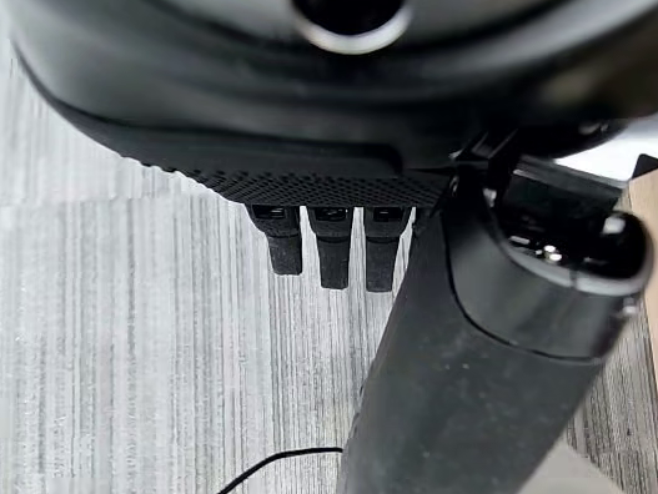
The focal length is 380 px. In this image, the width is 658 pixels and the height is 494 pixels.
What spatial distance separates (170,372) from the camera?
619mm

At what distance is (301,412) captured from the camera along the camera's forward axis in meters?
0.59

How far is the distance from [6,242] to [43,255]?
0.07 meters

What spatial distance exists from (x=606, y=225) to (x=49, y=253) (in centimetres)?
79.2

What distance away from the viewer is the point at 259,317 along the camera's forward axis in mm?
627

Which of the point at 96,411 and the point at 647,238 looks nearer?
the point at 647,238

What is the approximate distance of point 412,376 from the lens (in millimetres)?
67

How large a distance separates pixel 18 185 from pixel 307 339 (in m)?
0.55

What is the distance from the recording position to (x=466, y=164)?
2.55 inches

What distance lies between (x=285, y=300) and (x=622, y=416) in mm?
580

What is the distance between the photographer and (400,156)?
2.55 inches

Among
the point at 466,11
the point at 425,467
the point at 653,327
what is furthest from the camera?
the point at 653,327

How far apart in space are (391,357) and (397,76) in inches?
1.91

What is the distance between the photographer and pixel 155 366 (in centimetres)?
62.2

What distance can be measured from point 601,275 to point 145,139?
0.07m

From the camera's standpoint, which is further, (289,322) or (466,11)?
(289,322)

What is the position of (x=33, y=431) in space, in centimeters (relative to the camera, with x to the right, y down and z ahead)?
(-45.4, 28.6, 61.8)

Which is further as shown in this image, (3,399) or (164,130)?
(3,399)

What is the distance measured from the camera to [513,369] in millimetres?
57

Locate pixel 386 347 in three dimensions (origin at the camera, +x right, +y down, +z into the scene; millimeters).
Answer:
(11, 20, 74)

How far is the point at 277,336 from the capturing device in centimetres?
61.9

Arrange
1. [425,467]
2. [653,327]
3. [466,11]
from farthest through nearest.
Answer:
[653,327], [425,467], [466,11]

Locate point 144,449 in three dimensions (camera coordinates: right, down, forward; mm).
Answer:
(-282, 313, 600)
